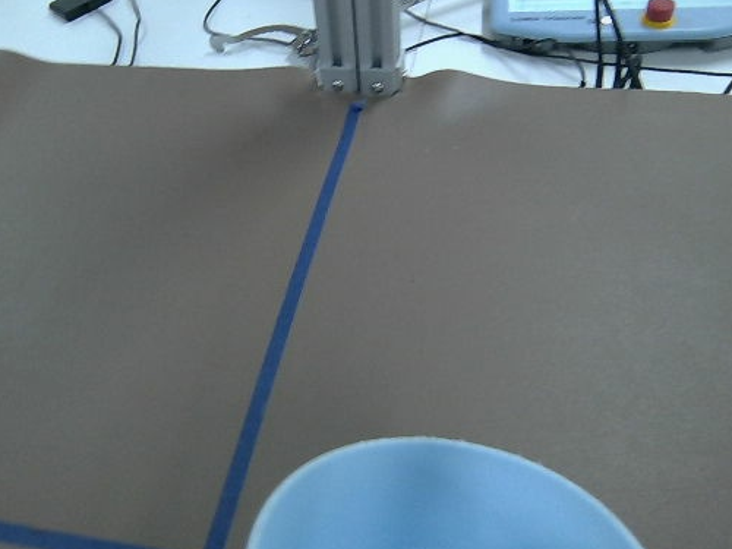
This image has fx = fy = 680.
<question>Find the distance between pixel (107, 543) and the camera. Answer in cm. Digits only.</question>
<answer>34.1</answer>
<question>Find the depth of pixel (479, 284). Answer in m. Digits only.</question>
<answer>0.436</answer>
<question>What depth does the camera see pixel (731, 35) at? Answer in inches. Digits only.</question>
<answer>29.4</answer>
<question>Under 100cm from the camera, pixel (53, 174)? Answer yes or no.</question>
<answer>Yes</answer>
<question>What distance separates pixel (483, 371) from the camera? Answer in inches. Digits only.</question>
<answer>15.4</answer>
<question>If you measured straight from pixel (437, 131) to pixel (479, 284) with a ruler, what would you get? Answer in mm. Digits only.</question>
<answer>163</answer>
